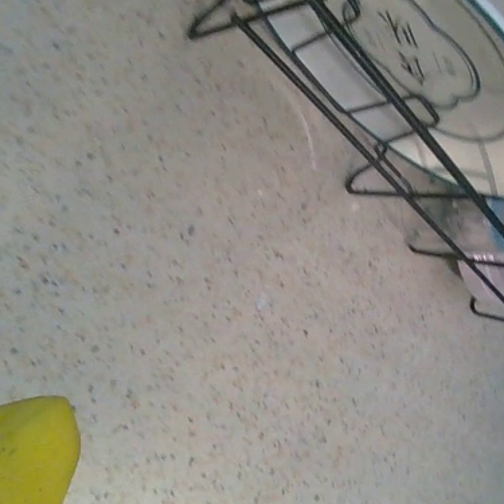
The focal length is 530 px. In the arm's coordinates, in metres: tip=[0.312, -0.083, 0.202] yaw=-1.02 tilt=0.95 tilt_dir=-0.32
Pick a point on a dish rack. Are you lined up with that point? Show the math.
Dish rack: pixel (222, 20)
Spot straight below the gripper: (17, 338)
Gap right in the image ≈ 0.098 m
Gap up in the image ≈ 0.177 m
Image right, in the arm's axes = (cos(yaw), sin(yaw)) = (cos(-1.02), sin(-1.02)) = (0.523, -0.852)
Image up, in the arm's axes = (-sin(yaw), cos(yaw)) = (0.852, 0.523)
Move = gap right · image right + gap up · image up = 0.098 · (0.523, -0.852) + 0.177 · (0.852, 0.523) = (0.202, 0.009) m
Goal = tip + move = (0.312, -0.083) + (0.202, 0.009) = (0.514, -0.074) m
Length of the move = √(0.202² + 0.009²) = 0.202 m
Lined up (within 0.02 m)? 0.202 ≥ 0.02, so no
